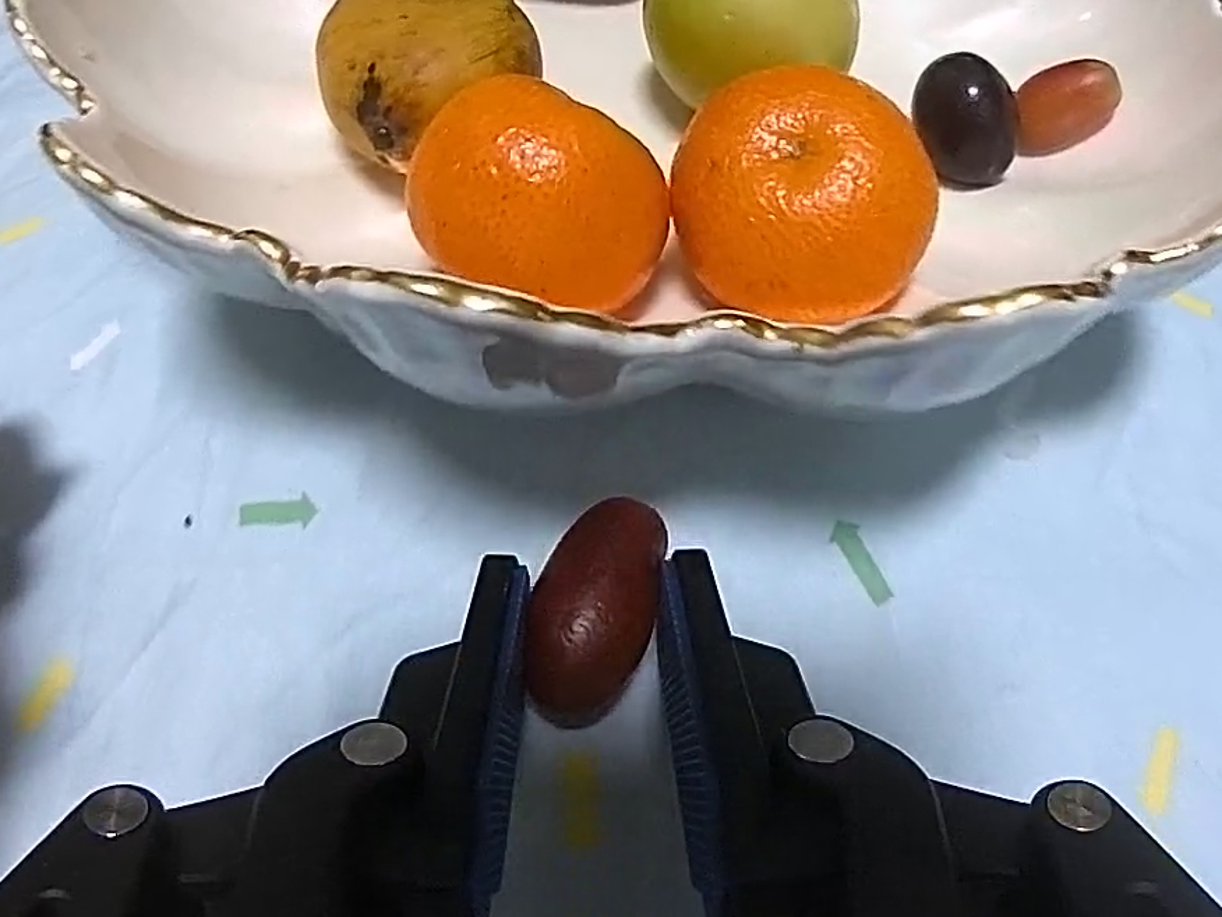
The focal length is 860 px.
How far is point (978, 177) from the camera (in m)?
0.174
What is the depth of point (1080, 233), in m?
0.145
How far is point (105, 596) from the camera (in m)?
0.131
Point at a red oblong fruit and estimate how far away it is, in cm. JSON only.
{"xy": [589, 623], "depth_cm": 10.9}
